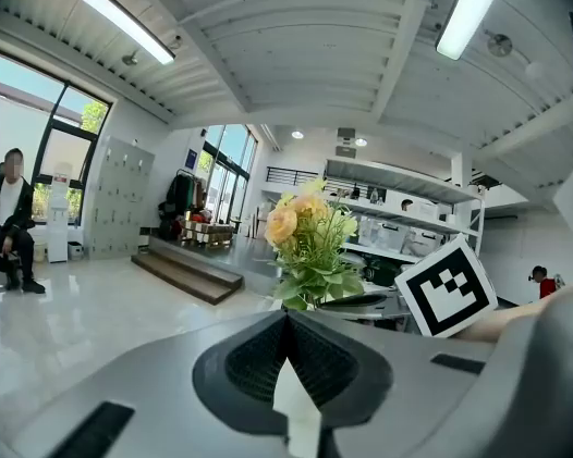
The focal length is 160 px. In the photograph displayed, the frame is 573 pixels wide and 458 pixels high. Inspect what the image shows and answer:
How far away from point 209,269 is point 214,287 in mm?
409

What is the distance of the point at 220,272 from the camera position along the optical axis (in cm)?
218.9

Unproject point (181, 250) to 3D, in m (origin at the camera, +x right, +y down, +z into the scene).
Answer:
(-1.791, 0.372, 2.500)

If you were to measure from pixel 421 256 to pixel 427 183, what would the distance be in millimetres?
767

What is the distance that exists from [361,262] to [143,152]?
3519 mm

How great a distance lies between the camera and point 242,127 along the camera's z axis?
543.4cm

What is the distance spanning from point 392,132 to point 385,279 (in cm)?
190.2

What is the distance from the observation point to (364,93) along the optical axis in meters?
1.569

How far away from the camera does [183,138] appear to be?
306.1cm

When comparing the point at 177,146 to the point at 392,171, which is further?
the point at 177,146

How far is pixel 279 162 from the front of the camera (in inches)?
287.82

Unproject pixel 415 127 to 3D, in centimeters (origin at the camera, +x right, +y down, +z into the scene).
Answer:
(179.9, -140.9, 173.3)

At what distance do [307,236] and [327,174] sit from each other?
2.060m

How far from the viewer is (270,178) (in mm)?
7488

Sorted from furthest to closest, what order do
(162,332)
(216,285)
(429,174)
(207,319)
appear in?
1. (429,174)
2. (216,285)
3. (207,319)
4. (162,332)

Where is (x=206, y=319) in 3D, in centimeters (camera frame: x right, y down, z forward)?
(-79.7, 90.7, 141.9)

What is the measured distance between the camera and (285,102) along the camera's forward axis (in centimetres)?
208.6

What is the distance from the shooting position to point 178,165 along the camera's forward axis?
3.147 metres

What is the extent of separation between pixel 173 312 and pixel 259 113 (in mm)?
2856

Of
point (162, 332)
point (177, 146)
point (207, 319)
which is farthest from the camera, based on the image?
point (177, 146)

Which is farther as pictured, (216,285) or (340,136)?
(216,285)

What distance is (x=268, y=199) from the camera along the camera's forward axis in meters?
8.243

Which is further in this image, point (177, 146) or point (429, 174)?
point (429, 174)
